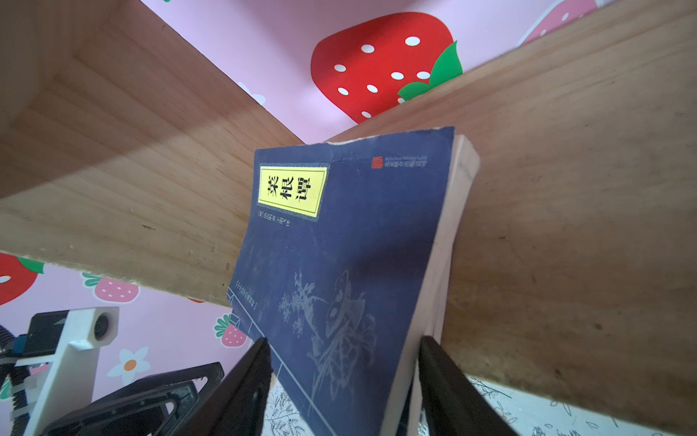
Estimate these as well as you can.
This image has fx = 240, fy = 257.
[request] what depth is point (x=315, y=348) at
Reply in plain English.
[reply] Its depth is about 12.5 centimetres.
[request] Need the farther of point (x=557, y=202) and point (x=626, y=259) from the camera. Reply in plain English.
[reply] Point (x=557, y=202).
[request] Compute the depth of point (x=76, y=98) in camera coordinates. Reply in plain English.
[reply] 16.6 centimetres, roughly.
